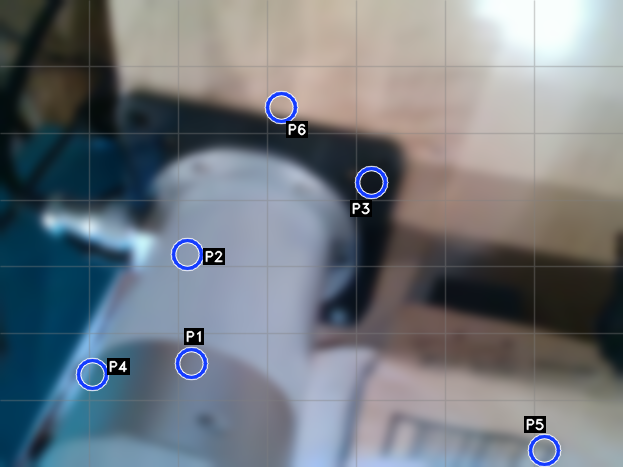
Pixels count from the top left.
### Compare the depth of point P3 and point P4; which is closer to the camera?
point P4

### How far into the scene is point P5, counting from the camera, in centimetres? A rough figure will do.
28 centimeters

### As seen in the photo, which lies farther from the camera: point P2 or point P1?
point P2

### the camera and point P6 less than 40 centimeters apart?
yes

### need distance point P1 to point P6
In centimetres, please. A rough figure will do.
13 centimeters

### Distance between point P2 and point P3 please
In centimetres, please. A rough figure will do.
10 centimeters

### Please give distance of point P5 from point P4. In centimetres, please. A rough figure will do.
20 centimeters

